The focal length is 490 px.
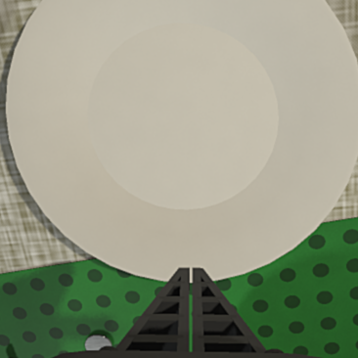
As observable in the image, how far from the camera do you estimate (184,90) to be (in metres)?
0.267

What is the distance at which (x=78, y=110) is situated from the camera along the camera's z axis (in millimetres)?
274

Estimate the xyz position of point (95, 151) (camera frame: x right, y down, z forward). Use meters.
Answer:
(-0.049, -0.016, 0.284)

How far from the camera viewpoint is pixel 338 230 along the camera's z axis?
0.971 feet

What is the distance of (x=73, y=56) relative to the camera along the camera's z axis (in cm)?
25.9

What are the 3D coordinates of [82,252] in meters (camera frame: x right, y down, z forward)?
(-0.063, 0.048, 0.317)

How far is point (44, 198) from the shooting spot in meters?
0.281

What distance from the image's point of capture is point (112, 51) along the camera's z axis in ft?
0.860

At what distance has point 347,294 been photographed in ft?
1.023

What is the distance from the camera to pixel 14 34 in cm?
26.8

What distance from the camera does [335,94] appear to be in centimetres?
25.0
